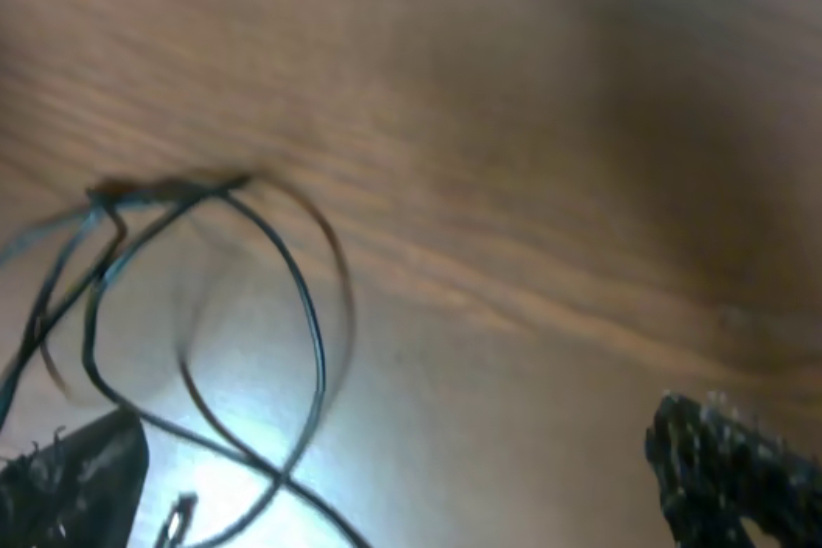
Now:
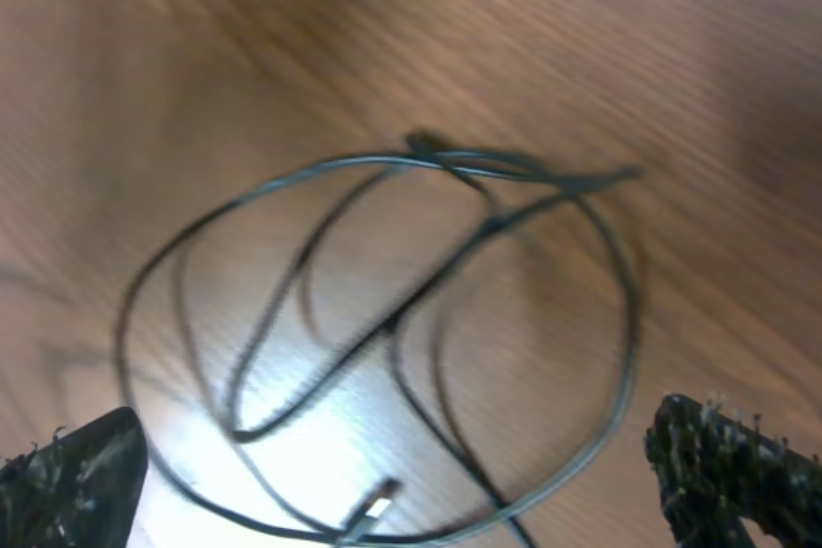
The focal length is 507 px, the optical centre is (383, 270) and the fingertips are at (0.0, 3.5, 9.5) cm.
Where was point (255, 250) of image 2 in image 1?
out of view
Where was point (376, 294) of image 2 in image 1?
[113, 340]
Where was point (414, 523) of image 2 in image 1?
[214, 526]
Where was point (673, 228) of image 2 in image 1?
[345, 197]
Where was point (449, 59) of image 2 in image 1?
[109, 102]
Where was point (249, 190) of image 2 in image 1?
out of view
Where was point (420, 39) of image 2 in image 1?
[74, 90]
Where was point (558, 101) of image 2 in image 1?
[217, 115]
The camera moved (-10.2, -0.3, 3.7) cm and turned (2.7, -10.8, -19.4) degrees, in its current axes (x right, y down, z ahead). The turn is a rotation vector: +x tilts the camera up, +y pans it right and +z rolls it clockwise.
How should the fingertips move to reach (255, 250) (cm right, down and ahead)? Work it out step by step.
Same point in image 1: out of view, so can't triangulate
Depth ≈ 29.1 cm
Right of the camera = (x − centre x) × depth ÷ focal length = (255 − 383) × 29.1 ÷ 507 = -7.3 cm
Down from the camera = (y − centre y) × depth ÷ focal length = (250 − 270) × 29.1 ÷ 507 = -1.1 cm
Offset = (right, down, depth) − fingertips = (-7.3, -1.1, 29.1) − (0.0, 3.5, 9.5) = (-7.3, -4.6, 19.6) cm
Is that point where the fingertips would close? no
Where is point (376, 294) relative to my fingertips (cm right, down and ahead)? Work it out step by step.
Same point in image 1: (113, 340)
Lens distortion: small
Corrected for the turn = (113, 340) rotated by (-2.7, 10.8, 19.4) degrees = (213, 286)
Parallax in x = 213 − 376 = -163 px
Pixels from centre = 213 − 383 = -170 px
Depth = (focal length × move right − pixels from centre × move ahead) ÷ parallax = (507 × (-10.2) − (-170) × 3.7) ÷ (-163) = (-5171.4 − (-629)) ÷ (-163) = -4542.4 ÷ (-163) = 27.9 cm
Right of the camera = (x − centre x) × depth ÷ focal length = (376 − 383) × 27.9 ÷ 507 = -0.4 cm
Down from the camera = (y − centre y) × depth ÷ focal length = (294 − 270) × 27.9 ÷ 507 = 1.3 cm
Offset = (right, down, depth) − fingertips = (-0.4, 1.3, 27.9) − (0.0, 3.5, 9.5) = (-0.4, -2.2, 18.4) cm
Is that point where the fingertips would close? no
